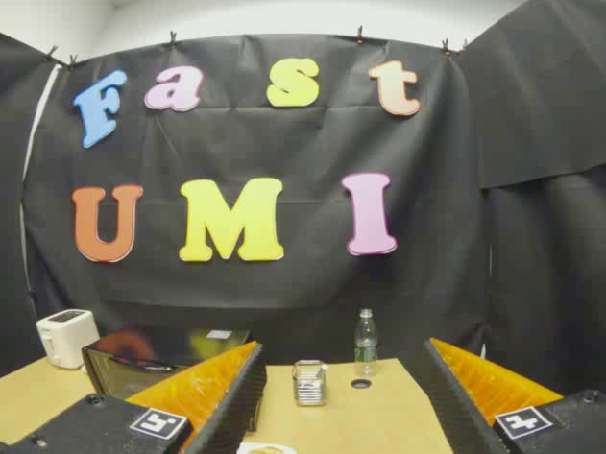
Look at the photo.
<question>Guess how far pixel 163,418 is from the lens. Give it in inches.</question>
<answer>2.8 in</answer>
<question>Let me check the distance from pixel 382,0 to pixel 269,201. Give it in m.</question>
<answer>1.424 m</answer>
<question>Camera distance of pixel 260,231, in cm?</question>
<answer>104.0 cm</answer>
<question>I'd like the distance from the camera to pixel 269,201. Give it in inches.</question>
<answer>41.6 in</answer>
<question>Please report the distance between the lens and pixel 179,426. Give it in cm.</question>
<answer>6.9 cm</answer>
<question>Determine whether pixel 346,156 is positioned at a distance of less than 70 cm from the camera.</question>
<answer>no</answer>
